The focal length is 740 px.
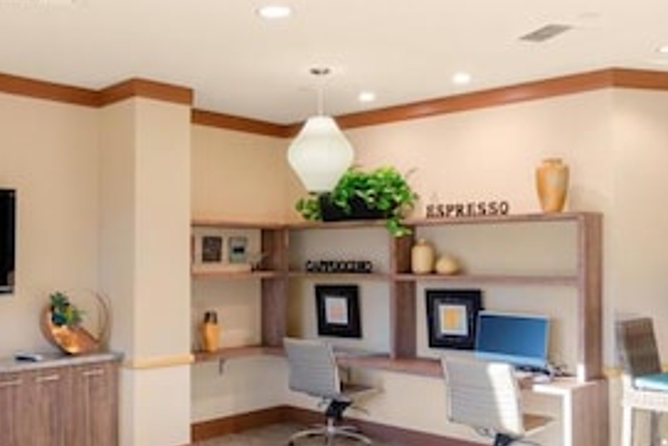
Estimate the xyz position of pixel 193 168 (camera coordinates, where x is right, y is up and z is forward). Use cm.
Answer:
(-117, 44, 597)

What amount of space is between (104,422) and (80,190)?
1.62 m

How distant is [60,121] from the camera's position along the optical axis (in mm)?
4949

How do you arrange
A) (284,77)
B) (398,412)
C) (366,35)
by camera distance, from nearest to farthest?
(366,35), (284,77), (398,412)

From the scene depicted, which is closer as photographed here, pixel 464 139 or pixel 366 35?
pixel 366 35

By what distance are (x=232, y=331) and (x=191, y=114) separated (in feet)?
6.15

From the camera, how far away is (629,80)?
507 cm

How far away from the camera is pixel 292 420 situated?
6544 millimetres

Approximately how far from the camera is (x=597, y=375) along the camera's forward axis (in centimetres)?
494

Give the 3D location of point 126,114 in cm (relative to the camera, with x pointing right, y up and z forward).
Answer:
(-142, 73, 491)

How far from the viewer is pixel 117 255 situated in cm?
493

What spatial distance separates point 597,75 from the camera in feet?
16.7

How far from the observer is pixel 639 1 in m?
3.69

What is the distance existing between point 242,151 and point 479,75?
2184 mm

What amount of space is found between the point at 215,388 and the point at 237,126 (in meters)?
2.22

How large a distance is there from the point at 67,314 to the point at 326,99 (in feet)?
8.29

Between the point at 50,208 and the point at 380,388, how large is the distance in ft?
9.78

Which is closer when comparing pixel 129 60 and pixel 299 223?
pixel 129 60

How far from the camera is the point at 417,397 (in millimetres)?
5850

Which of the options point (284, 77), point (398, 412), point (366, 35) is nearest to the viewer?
point (366, 35)

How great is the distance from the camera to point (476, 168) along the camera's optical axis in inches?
225

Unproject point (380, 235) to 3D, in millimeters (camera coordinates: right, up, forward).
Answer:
(345, -112, 6106)

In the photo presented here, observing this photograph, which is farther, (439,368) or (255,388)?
(255,388)
